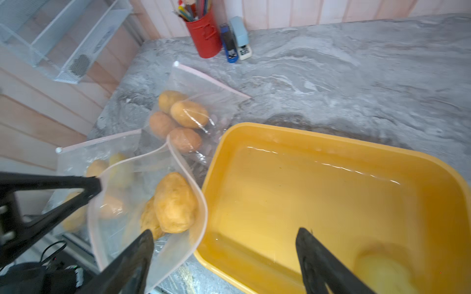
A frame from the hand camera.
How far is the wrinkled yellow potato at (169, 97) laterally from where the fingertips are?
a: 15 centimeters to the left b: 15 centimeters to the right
a
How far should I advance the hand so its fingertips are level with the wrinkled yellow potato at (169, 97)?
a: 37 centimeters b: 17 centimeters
a
